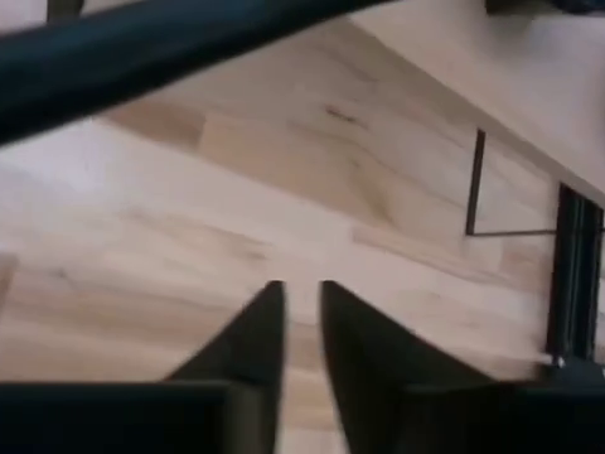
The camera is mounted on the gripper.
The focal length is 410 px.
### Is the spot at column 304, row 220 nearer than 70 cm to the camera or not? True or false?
True.

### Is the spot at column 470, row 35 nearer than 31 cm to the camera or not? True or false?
True.

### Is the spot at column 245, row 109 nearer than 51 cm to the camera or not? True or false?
True.

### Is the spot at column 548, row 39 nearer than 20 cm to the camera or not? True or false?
False.

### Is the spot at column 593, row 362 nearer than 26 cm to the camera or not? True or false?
False.

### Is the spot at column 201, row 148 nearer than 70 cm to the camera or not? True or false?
True.

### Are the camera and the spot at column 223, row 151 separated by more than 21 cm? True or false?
True.

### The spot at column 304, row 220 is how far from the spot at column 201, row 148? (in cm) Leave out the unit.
9.9

